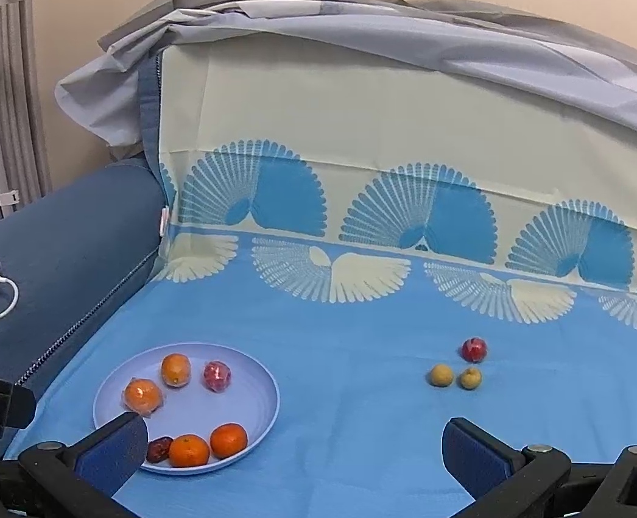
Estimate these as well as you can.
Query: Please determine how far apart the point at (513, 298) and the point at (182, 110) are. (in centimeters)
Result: The distance separating the point at (513, 298) and the point at (182, 110) is roughly 66.6 cm.
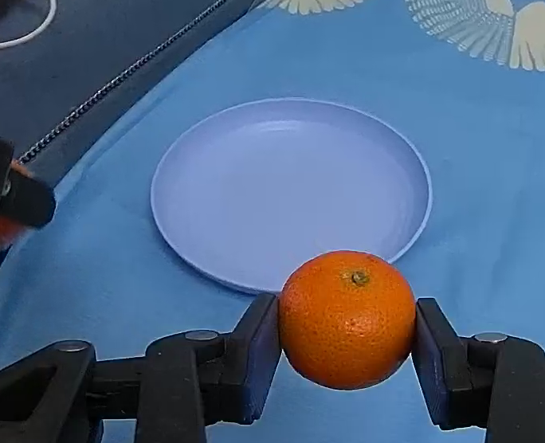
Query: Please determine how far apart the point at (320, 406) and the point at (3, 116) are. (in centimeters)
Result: The distance separating the point at (320, 406) and the point at (3, 116) is roughly 29.1 cm.
